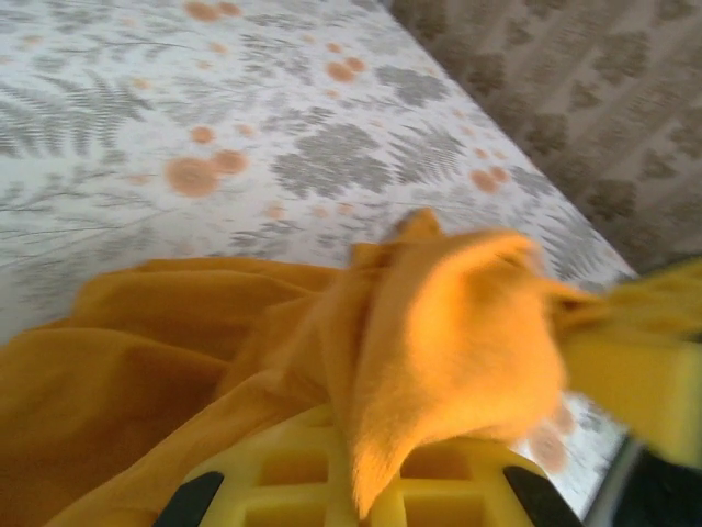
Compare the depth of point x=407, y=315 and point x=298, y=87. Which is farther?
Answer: point x=298, y=87
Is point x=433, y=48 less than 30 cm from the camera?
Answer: No
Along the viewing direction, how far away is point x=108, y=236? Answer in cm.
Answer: 32.1
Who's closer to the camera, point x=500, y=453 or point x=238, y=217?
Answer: point x=500, y=453
